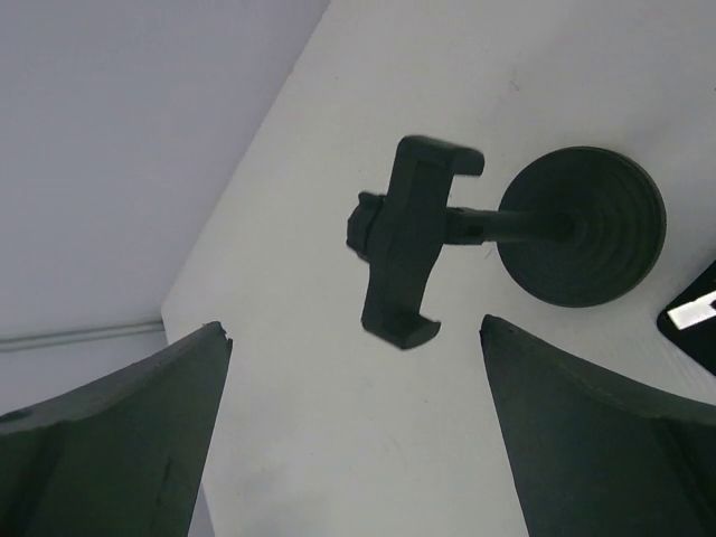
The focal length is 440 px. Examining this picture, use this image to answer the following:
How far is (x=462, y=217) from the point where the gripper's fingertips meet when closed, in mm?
81

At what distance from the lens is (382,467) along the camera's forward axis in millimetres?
473

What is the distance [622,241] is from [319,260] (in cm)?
34.2

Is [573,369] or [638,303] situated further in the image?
[638,303]

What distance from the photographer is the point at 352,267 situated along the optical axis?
48.9 cm

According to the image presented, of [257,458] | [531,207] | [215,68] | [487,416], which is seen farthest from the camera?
[257,458]

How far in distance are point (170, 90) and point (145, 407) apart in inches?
20.61

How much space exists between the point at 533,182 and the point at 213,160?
0.488 meters

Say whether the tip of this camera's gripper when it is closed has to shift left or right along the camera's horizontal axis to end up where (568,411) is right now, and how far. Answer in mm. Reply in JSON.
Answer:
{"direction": "right", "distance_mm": 44}

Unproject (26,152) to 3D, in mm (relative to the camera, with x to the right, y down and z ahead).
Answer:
(-399, -146, 518)

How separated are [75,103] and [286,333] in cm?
37.1

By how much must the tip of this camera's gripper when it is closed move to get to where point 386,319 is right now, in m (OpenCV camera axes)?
(0.012, -0.001, 0.013)

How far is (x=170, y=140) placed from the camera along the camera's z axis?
1.912 feet

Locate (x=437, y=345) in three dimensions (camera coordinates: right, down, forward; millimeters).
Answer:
(73, 65, 404)

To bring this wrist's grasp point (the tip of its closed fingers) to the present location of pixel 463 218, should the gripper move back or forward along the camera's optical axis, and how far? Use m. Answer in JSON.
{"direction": "forward", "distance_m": 0.050}

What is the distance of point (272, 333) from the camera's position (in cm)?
63.8

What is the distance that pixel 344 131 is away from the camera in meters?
0.486

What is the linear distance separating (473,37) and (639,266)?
22.3 centimetres

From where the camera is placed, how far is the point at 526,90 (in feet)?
1.063

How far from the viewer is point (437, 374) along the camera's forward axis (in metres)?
0.407

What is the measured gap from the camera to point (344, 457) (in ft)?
1.715

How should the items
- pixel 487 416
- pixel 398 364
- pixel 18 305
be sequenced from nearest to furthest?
pixel 487 416, pixel 398 364, pixel 18 305

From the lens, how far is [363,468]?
498 mm

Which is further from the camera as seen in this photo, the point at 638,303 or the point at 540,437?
the point at 638,303

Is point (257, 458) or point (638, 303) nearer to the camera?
point (638, 303)

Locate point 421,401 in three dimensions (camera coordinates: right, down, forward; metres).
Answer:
(0.060, 0.123, 0.424)

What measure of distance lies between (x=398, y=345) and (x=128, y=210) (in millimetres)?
650
